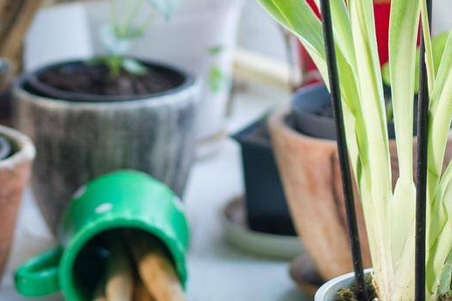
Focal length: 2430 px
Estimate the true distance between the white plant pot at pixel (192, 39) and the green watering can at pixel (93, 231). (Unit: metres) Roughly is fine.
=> 0.4 m
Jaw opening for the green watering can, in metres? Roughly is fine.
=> 0.1 m
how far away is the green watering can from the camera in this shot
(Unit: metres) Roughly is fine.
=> 1.6 m
